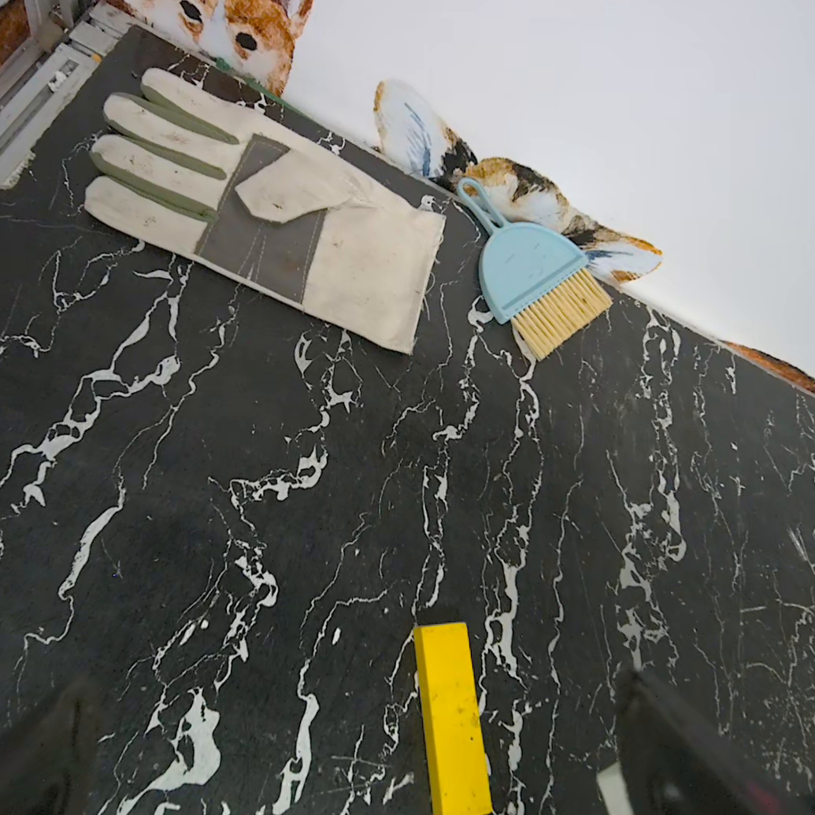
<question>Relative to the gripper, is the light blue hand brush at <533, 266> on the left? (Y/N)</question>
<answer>N</answer>
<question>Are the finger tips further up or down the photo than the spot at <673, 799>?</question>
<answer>In the photo, the finger tips appear further up.</answer>
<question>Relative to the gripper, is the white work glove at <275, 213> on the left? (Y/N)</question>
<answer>Y</answer>
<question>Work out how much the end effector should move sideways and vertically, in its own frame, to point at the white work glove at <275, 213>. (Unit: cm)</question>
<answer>Move the gripper 6.2 centimetres to the left and 3.0 centimetres up.</answer>
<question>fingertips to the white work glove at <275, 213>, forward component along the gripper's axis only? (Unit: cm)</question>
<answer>Close to 33.8 centimetres.</answer>
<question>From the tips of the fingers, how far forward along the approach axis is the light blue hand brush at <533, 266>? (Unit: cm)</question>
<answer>Close to 38.5 centimetres.</answer>
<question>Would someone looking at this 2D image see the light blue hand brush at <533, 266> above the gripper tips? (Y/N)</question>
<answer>Y.</answer>
